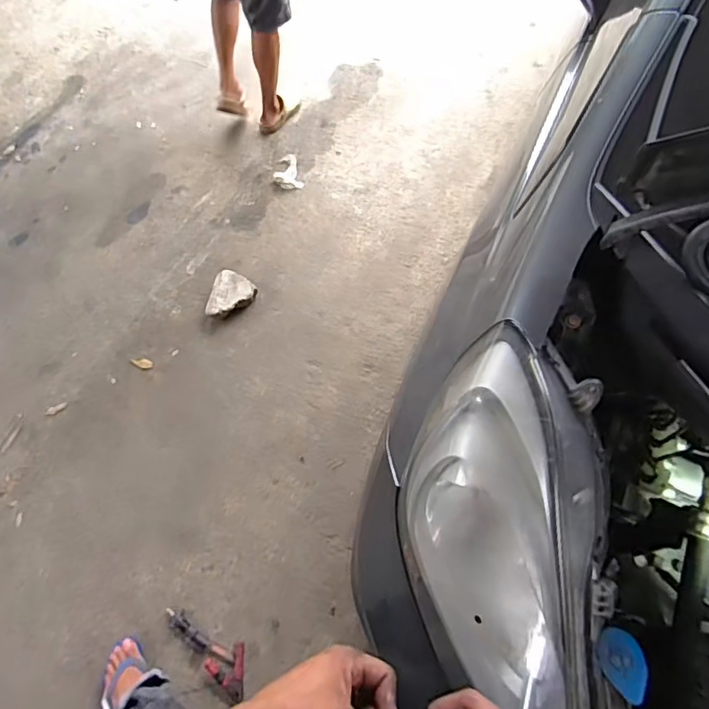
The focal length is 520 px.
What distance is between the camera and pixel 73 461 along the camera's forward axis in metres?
1.58

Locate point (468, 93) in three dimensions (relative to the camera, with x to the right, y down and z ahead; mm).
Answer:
(498, -1156, 2202)

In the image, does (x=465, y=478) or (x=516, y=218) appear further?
(x=516, y=218)

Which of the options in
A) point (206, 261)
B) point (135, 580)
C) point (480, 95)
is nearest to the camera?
point (135, 580)

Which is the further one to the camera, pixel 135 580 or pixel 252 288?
pixel 252 288

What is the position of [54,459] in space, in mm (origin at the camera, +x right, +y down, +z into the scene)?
(-917, 309, 1587)

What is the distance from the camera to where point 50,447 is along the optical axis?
1596 millimetres

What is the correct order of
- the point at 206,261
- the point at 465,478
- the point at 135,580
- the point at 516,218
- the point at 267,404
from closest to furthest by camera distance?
the point at 465,478, the point at 516,218, the point at 135,580, the point at 267,404, the point at 206,261

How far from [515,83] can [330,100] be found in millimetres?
808

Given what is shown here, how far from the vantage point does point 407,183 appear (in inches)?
77.72

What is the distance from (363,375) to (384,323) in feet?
0.65

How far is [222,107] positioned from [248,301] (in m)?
0.80

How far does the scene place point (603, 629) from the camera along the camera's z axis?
24.29 inches

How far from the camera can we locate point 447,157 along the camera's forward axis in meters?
2.02

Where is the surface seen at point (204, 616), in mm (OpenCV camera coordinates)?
(-385, 643, 1403)

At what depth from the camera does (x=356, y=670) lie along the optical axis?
48.3cm

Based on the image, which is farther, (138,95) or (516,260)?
(138,95)

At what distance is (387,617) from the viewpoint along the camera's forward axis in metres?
0.85

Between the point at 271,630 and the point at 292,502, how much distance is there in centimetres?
29.5

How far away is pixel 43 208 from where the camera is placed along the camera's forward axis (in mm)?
2008

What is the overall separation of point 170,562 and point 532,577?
1119mm

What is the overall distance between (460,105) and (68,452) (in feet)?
6.52

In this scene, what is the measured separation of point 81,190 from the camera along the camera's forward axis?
2.05m
